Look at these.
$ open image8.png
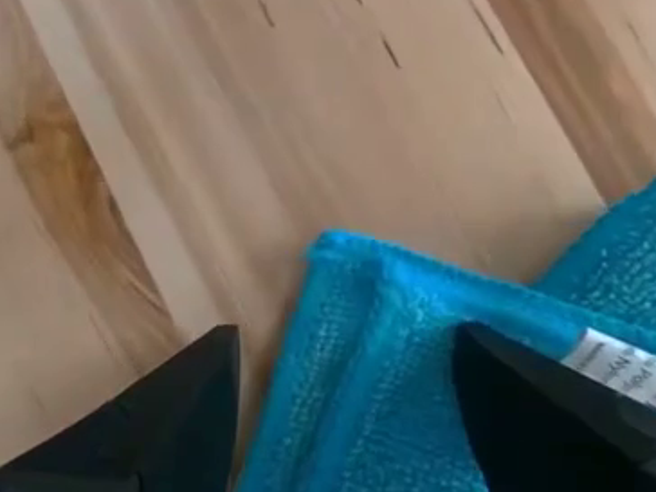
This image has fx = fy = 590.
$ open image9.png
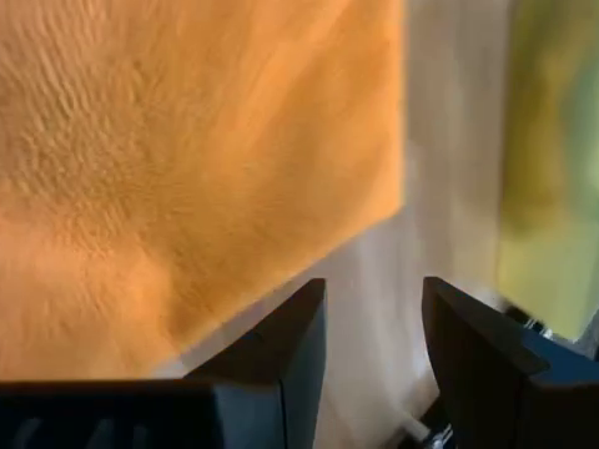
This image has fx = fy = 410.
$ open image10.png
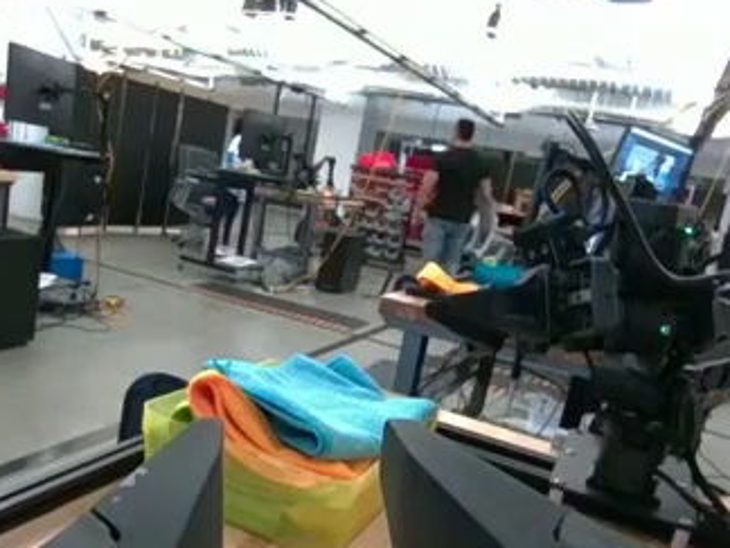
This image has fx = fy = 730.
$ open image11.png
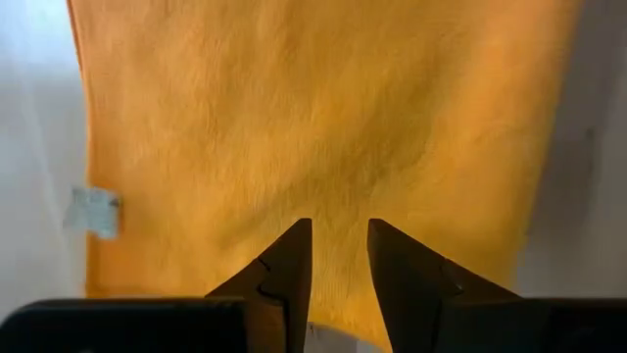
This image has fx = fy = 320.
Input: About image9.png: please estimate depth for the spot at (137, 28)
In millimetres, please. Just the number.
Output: 98
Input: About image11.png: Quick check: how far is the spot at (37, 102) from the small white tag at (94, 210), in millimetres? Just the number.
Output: 67
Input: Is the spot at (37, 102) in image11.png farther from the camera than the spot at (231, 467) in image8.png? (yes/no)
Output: yes
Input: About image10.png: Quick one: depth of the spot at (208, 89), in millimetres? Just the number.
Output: 5634
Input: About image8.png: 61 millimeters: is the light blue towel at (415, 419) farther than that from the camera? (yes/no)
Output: yes
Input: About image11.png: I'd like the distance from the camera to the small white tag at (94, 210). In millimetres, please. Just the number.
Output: 173
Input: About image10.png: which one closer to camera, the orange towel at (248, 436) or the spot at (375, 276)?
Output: orange towel at (248, 436)
